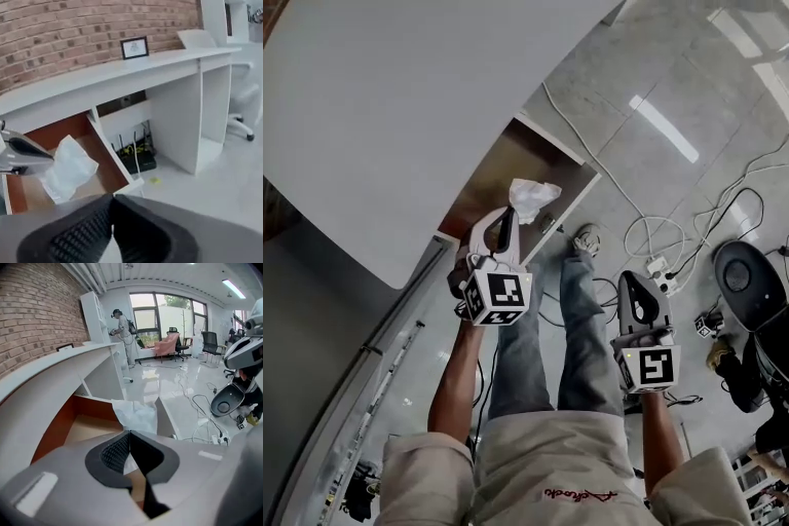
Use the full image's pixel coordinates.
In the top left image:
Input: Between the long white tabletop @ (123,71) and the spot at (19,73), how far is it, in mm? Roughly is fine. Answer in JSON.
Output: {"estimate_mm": 680}
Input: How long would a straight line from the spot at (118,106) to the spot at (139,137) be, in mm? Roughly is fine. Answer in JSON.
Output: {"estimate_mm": 344}
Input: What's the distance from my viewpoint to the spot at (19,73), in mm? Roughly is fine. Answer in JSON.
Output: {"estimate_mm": 669}
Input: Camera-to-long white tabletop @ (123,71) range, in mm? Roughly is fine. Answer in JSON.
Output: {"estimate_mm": 382}
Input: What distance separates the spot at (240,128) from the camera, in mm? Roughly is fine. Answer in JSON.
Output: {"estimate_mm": 1199}
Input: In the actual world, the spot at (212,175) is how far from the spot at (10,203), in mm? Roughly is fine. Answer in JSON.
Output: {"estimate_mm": 1072}
